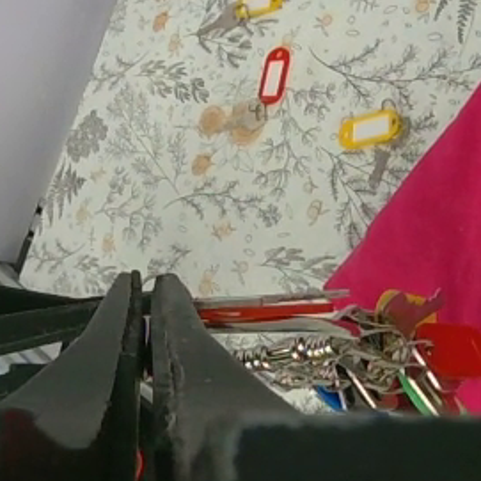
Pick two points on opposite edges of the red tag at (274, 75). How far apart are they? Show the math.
True size ~ 4.5 cm
Edge pixels: (269, 103), (280, 49)
Size in the image = sqrt((280 - 269)**2 + (103 - 49)**2) = 55 px
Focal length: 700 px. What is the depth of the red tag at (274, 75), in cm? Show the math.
Distance from the camera = focal length * true size / size in the image = 700 * 4.5 / 55 = 57.3 cm
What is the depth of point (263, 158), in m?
0.553
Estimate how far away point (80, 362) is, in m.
0.096
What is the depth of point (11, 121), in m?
0.796
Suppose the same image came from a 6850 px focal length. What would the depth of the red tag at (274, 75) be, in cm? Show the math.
Distance from the camera = focal length * true size / size in the image = 6850 * 4.5 / 55 = 560.5 cm
